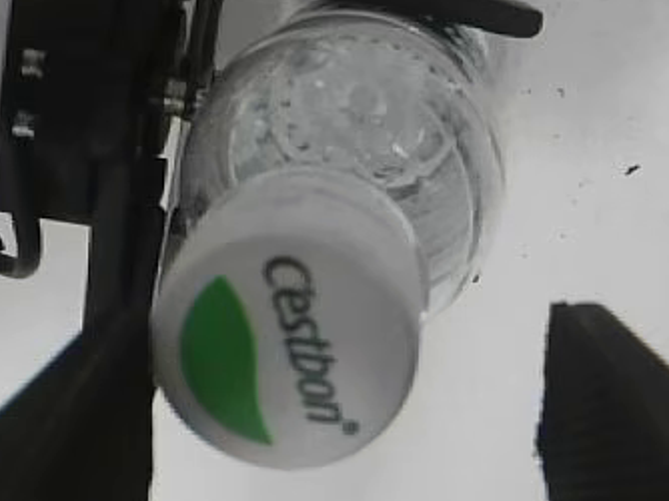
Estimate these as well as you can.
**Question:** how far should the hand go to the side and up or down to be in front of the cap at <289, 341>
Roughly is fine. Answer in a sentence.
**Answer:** 1 cm to the left and 1 cm up should do it.

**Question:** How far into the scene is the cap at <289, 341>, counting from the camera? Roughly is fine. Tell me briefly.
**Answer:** Somewhere near 11 cm.

